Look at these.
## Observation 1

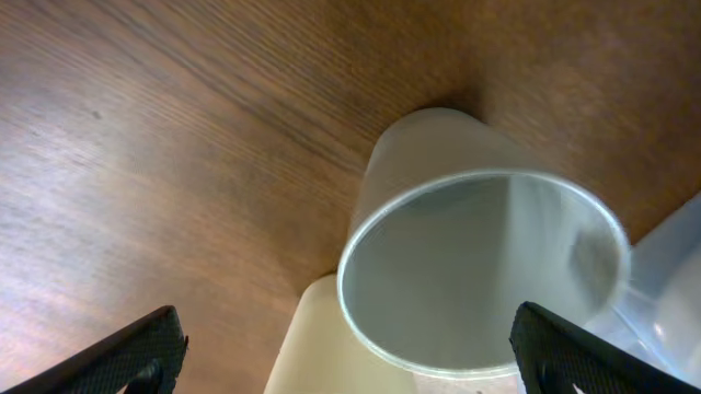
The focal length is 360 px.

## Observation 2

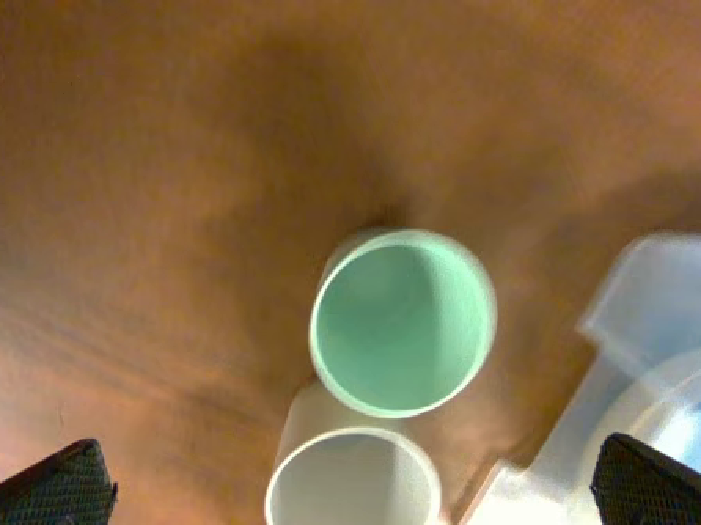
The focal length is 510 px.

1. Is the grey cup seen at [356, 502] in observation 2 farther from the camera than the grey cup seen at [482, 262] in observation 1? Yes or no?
Yes
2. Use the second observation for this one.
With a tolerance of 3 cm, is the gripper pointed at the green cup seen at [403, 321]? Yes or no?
No
